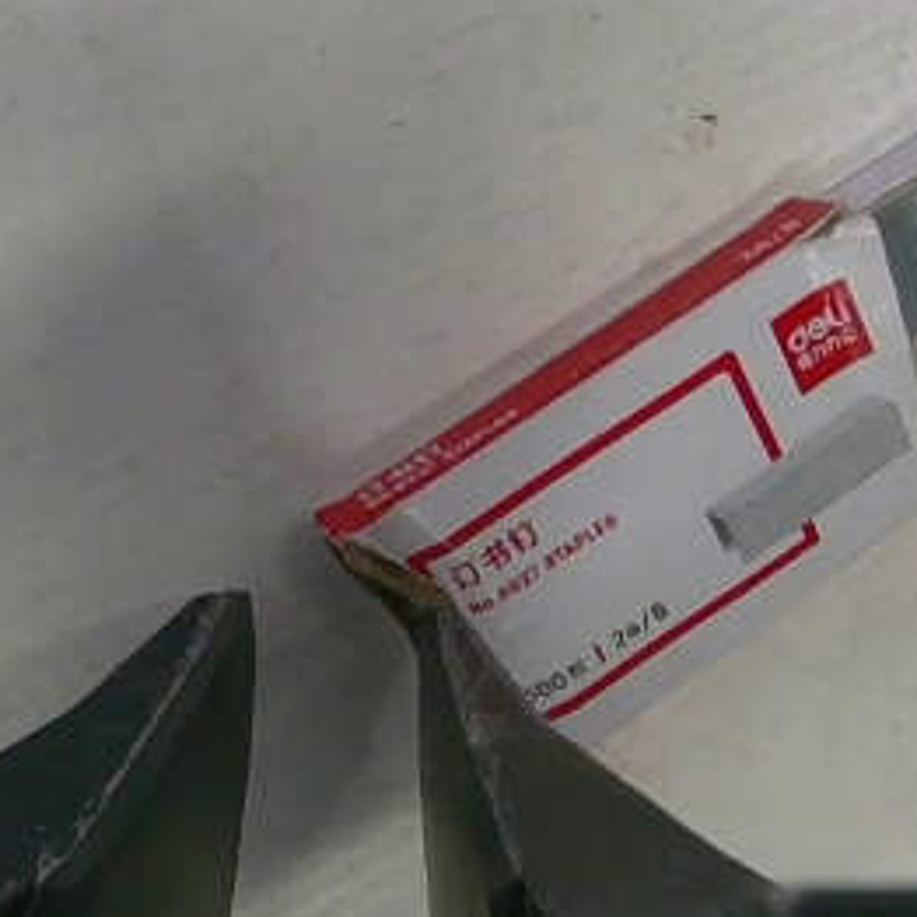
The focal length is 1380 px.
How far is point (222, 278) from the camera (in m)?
0.14
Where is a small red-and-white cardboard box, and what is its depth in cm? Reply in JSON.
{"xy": [705, 460], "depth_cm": 14.8}
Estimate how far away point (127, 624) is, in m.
0.15
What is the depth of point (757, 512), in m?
0.15
